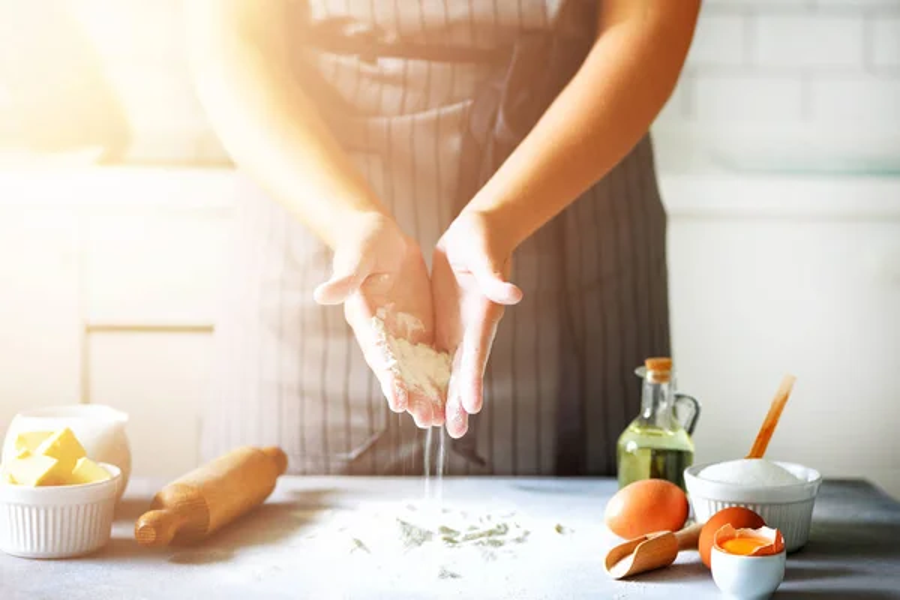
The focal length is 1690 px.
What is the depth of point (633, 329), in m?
1.549
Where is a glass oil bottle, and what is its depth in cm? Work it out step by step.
Position in the image: (659, 429)
Edges: (650, 477), (669, 359)
Size in the image = √((669 − 650)² + (477 − 359)²) = 120 px
Actual size ≈ 9.4 cm
Distance from the camera = focal length × actual size ÷ size in the image = 1690 × 9.4 ÷ 120 = 132.4 cm
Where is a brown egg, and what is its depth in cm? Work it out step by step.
Position in the image: (647, 509)
Edges: (606, 516), (686, 500)
Size in the image = √((686 − 606)² + (516 − 500)²) = 82 px
Actual size ≈ 5.9 cm
Distance from the camera = focal length × actual size ÷ size in the image = 1690 × 5.9 ÷ 82 = 121.6 cm
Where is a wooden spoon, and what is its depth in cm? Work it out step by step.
Position in the image: (650, 551)
Edges: (606, 567), (702, 527)
Size in the image = √((702 − 606)² + (567 − 527)²) = 104 px
Actual size ≈ 7.1 cm
Distance from the camera = focal length × actual size ÷ size in the image = 1690 × 7.1 ÷ 104 = 115.4 cm
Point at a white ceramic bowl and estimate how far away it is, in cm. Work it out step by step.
Position in the image: (761, 501)
Edges: (687, 489), (812, 509)
Size in the image = √((812 − 687)² + (509 − 489)²) = 127 px
Actual size ≈ 9.0 cm
Distance from the camera = focal length × actual size ÷ size in the image = 1690 × 9.0 ÷ 127 = 119.8 cm
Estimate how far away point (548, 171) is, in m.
1.381
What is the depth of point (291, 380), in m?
1.505
